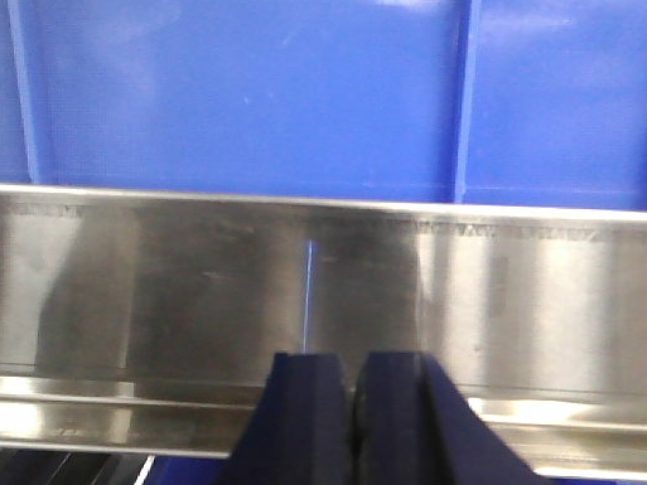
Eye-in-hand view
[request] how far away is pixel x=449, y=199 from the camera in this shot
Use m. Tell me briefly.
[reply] About 0.215 m.
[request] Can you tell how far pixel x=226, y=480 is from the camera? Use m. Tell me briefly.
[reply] Looks like 0.080 m.
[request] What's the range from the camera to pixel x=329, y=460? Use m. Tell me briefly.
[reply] Maybe 0.081 m.
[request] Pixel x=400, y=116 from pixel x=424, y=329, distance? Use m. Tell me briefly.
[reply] Roughly 0.073 m.
